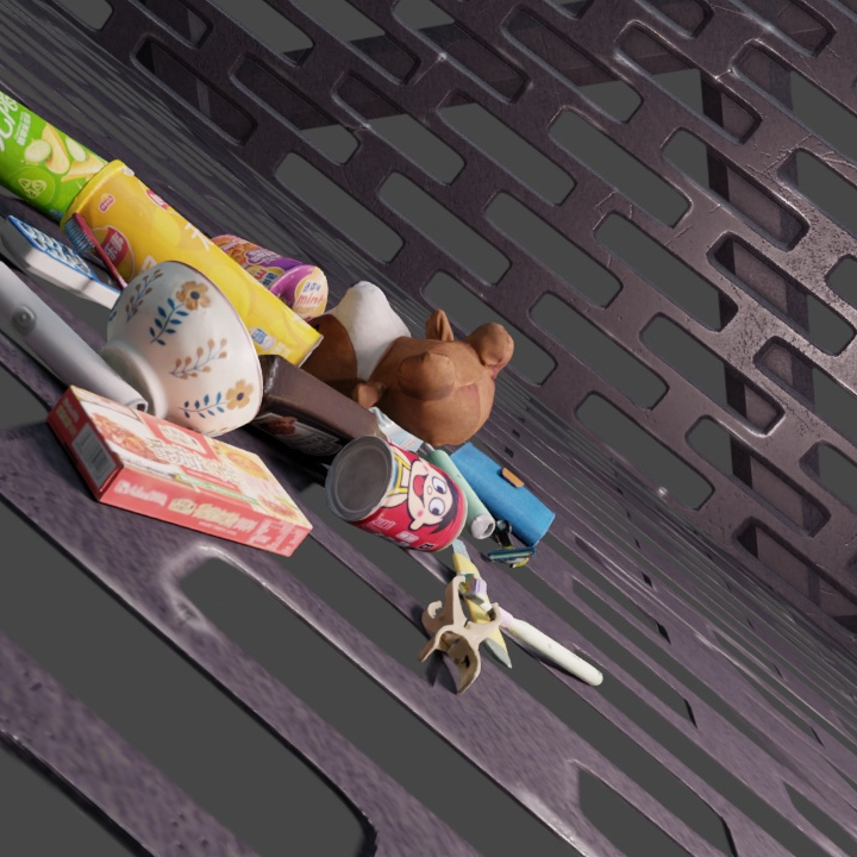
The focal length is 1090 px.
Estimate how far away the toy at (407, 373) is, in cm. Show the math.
Edges: (309, 322), (495, 395)
Actual span parallel to the image plane ≈ 16.8 cm
Apparent span = sqrt((495 - 309)^2 + (395 - 322)^2) = 200 px
Depth = focal length * actual span / apparent span = 1090 * 16.8 / 200 = 91.6 cm
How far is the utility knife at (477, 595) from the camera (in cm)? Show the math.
Edges: (459, 539), (509, 668)
Actual span parallel to the image plane ≈ 10.6 cm
Apparent span = sqrt((509 - 459)^2 + (668 - 539)^2) = 138 px
Depth = focal length * actual span / apparent span = 1090 * 10.6 / 138 = 83.7 cm
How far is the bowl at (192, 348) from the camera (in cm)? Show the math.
Edges: (128, 283), (250, 422)
Actual span parallel to the image plane ≈ 11.3 cm
Apparent span = sqrt((250 - 128)^2 + (422 - 283)^2) = 185 px
Depth = focal length * actual span / apparent span = 1090 * 11.3 / 185 = 66.6 cm
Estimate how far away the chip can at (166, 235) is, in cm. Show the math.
Edges: (89, 180), (302, 364)
Actual span parallel to the image plane ≈ 22.1 cm
Apparent span = sqrt((302 - 89)^2 + (364 - 180)^2) = 281 px
Depth = focal length * actual span / apparent span = 1090 * 22.1 / 281 = 85.7 cm
